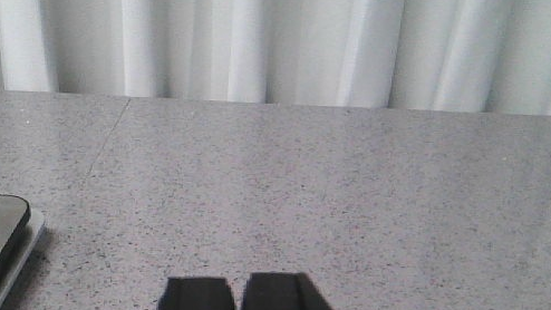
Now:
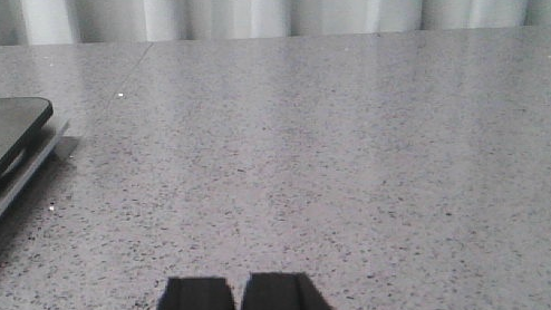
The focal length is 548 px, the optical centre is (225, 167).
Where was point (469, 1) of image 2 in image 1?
[435, 81]
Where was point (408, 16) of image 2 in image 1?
[378, 90]
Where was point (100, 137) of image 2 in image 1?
[75, 231]
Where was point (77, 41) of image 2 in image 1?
[54, 90]
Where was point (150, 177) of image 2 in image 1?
[121, 291]
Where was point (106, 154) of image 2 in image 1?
[80, 255]
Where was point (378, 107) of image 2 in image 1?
[342, 211]
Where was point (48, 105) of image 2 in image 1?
[26, 209]
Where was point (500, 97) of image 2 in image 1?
[454, 208]
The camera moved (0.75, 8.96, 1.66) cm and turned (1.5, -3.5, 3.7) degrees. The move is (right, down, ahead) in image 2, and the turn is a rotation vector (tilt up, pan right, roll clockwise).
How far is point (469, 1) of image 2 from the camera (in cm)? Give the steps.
In image 1: (435, 81)
Lens distortion: small
With the camera's turn undone = (435, 81) rotated by (-1.5, 3.5, -3.7) degrees = (468, 79)
Disparity in y = 79 − 1 = 78 px
Pixels from centre = 79 − 167 = -88 px
Depth = (focal length × move down − pixels from centre × move ahead) / disparity = (548 × 8.96 − (-88) × 1.66) / 78 = (4910.08 − (-146.08)) / 78 = 5056.16 / 78 = 64.8 cm
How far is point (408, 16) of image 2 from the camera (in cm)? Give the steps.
In image 1: (378, 90)
Lens distortion: small
With the camera's turn undone = (378, 90) rotated by (-1.5, 3.5, -3.7) degrees = (409, 92)
Disparity in y = 92 − 16 = 76 px
Pixels from centre = 92 − 167 = -75 px
Depth = (focal length × move down − pixels from centre × move ahead) / disparity = (548 × 8.96 − (-75) × 1.66) / 76 = (4910.08 − (-124.5)) / 76 = 5034.58 / 76 = 66.2 cm
